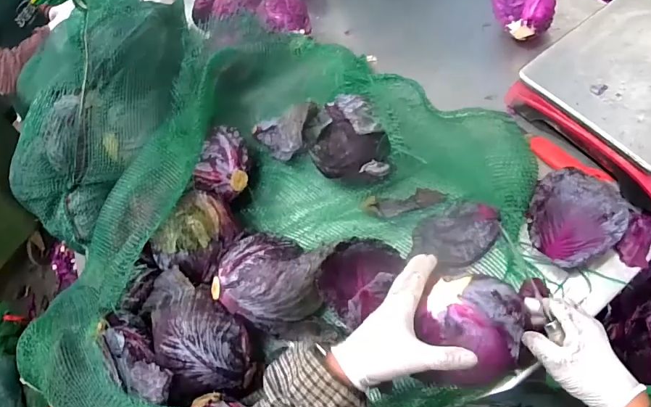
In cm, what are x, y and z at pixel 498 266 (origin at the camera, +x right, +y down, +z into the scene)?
(20.4, 7.7, 49.9)

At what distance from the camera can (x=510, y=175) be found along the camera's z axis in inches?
20.02

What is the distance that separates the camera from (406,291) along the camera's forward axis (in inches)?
16.50

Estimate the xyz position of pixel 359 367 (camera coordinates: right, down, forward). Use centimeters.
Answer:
(2.3, 14.5, 37.8)

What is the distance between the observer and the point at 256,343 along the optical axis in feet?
1.783

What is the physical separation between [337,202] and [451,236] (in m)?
0.174

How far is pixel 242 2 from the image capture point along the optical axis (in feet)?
2.728

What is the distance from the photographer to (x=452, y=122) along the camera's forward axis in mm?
531

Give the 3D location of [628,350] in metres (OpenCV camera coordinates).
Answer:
(0.446, 0.241, 0.539)

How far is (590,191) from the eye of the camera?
18.76 inches

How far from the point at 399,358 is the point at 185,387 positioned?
0.291m

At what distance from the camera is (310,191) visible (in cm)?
65.8

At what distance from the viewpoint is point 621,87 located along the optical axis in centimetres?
43.7

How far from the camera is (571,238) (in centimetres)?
48.0
